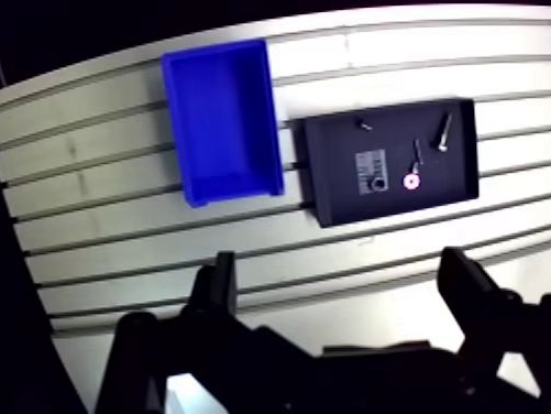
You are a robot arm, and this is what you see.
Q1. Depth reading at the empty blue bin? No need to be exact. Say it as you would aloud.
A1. Four hundred seventy millimetres.

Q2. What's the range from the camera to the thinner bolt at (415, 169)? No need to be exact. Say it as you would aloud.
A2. Four hundred eighty-nine millimetres.

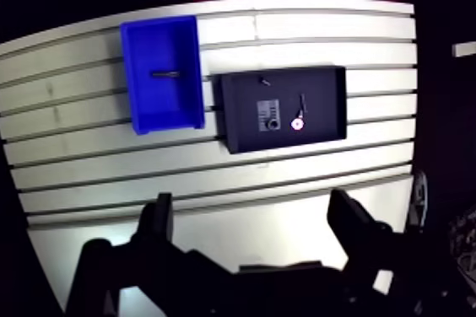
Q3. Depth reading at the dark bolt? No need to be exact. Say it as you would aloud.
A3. Four hundred eighty-four millimetres.

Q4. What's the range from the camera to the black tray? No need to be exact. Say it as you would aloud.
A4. Five hundred eight millimetres.

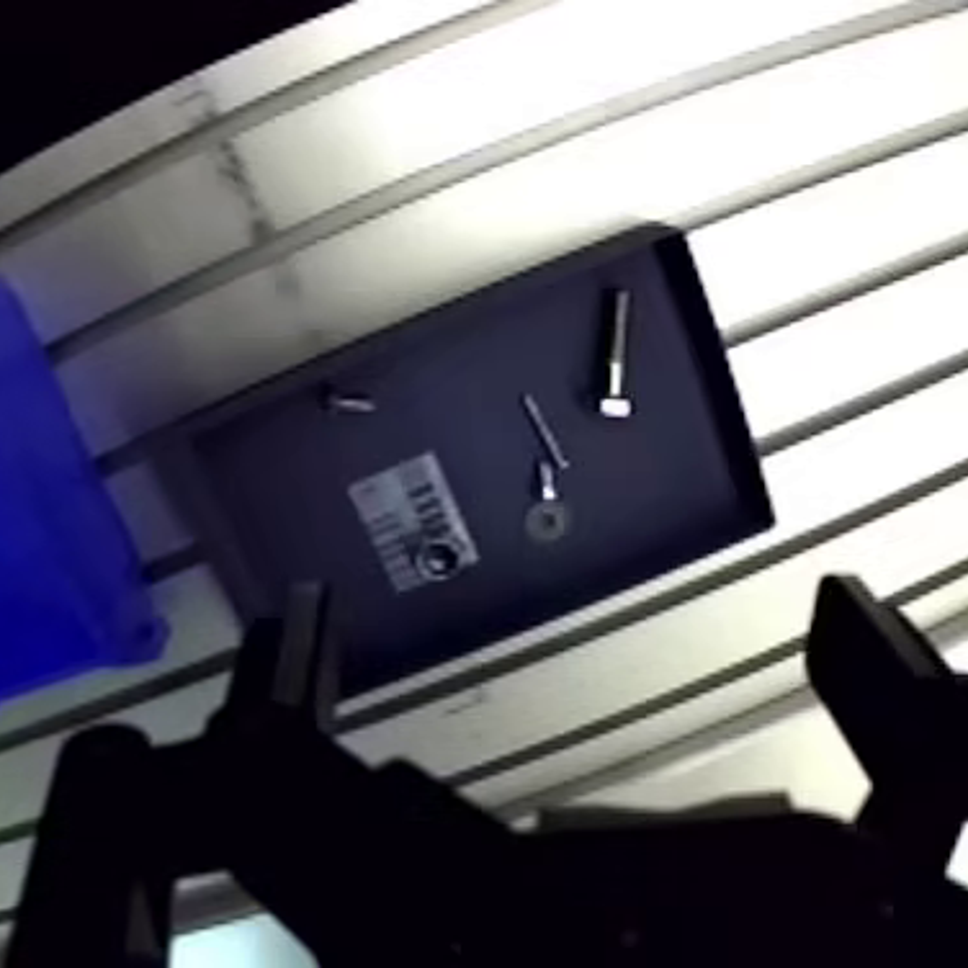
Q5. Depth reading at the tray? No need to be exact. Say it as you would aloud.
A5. Three hundred eighty-four millimetres.

